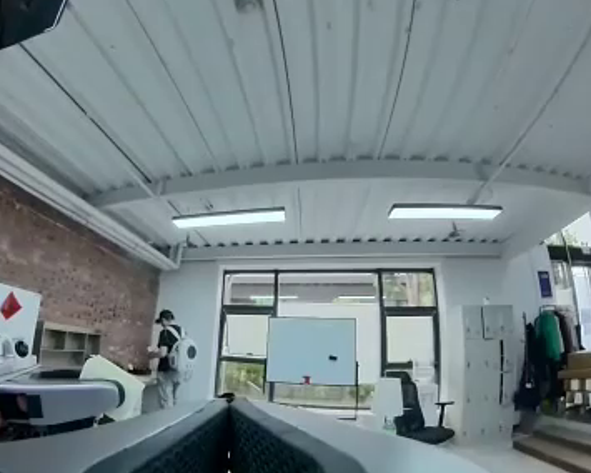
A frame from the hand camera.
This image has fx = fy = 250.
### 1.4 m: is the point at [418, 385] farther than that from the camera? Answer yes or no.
yes

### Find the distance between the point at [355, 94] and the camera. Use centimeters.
The camera is 171.6 cm from the point at [355, 94].

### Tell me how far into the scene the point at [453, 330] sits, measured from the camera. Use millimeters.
The depth is 3338 mm.

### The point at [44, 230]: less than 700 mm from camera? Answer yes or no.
no

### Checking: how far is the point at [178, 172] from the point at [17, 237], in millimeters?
Somewhere around 1743 mm.

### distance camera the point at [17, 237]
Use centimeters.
About 142.7 cm.

